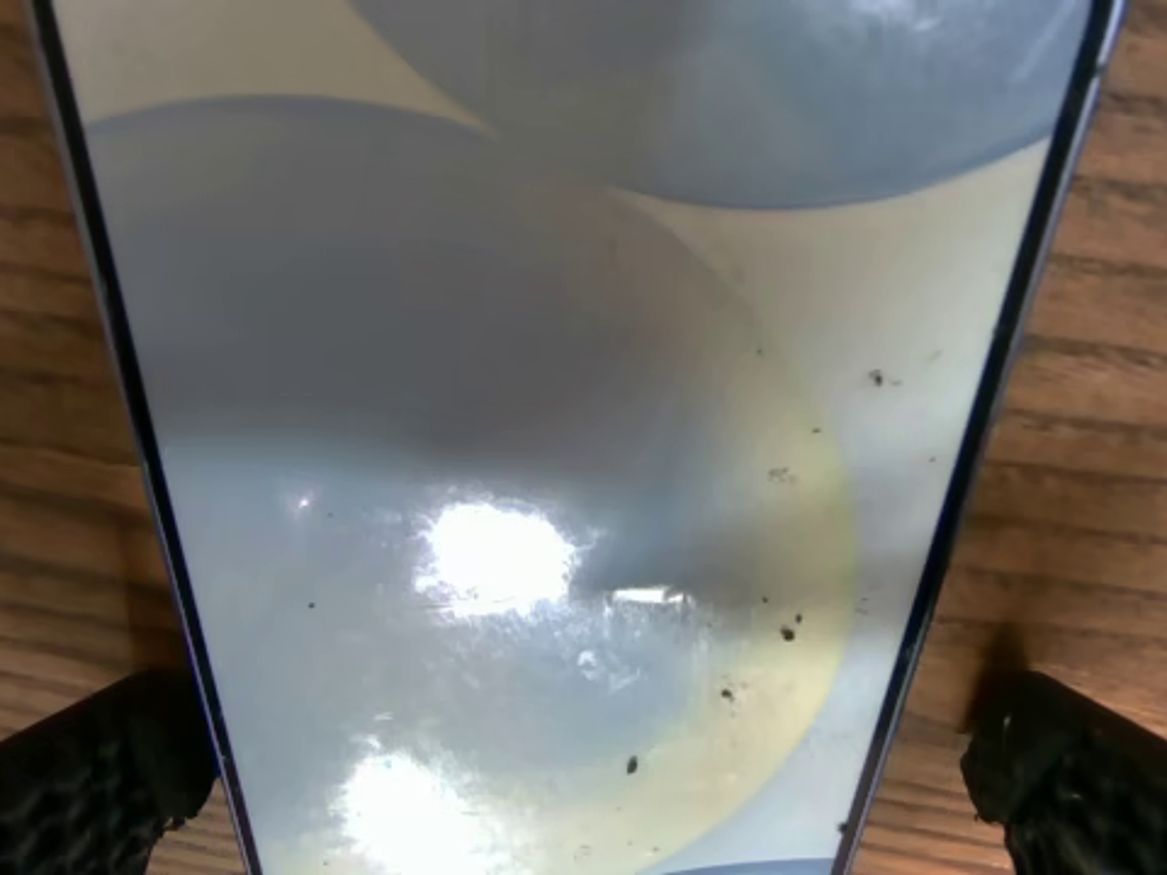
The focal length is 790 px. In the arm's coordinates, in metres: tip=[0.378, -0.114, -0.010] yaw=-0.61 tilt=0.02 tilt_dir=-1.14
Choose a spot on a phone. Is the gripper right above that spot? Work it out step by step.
Phone: at (565, 266)
Spot straight below the gripper: (550, 718)
Gap right in the image ≈ 0.000 m
Gap up in the image ≈ 0.055 m
Image right, in the arm's axes = (cos(yaw), sin(yaw)) = (cos(-0.61), sin(-0.61)) = (0.820, -0.573)
Image up, in the arm's axes = (-sin(yaw), cos(yaw)) = (0.573, 0.820)
Move = gap right * image right + gap up * image up = 0.000 * (0.820, -0.573) + 0.055 * (0.573, 0.820) = (0.032, 0.045) m
Goal = tip + move = (0.378, -0.114) + (0.032, 0.045) = (0.410, -0.069) m
Length of the move = sqrt(0.032^2 + 0.045^2) = 0.055 m
Lined up (within 0.02 m)? 0.055 >= 0.02, so no
